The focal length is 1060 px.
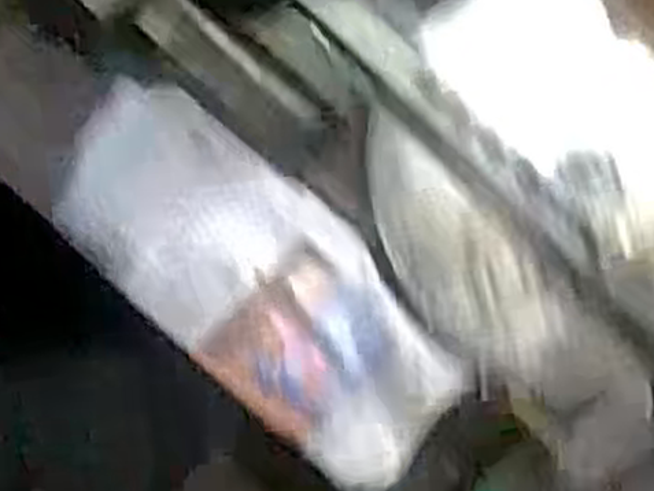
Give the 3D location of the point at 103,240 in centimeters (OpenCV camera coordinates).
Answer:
(-13.1, -0.4, 61.8)

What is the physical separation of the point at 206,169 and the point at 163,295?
79 mm

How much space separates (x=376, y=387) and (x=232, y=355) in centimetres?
8.2

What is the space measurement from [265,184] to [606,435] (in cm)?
23.7

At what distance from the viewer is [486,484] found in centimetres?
61.0

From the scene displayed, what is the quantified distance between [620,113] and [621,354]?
0.120m

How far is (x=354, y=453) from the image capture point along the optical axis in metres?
0.605

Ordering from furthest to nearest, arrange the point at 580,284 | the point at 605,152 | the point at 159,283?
the point at 159,283 > the point at 605,152 > the point at 580,284

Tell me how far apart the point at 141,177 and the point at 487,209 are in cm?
20.3

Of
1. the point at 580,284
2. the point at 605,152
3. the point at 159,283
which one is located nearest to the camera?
the point at 580,284

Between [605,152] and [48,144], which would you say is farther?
[48,144]

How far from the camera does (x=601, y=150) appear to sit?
0.558 metres

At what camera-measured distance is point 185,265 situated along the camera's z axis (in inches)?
23.88

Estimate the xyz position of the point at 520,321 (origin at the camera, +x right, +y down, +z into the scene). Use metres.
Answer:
(0.086, 0.036, 0.512)

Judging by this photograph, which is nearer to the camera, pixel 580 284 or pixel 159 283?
pixel 580 284

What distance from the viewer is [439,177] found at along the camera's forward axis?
0.503 metres

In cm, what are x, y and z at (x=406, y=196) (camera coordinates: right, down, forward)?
(3.4, -2.1, 50.6)

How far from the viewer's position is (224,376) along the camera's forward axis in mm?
611

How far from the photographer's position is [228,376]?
610mm

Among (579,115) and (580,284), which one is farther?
(579,115)

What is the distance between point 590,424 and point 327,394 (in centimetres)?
14.9

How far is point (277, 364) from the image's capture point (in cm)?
59.6

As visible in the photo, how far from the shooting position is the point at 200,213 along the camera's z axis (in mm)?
599
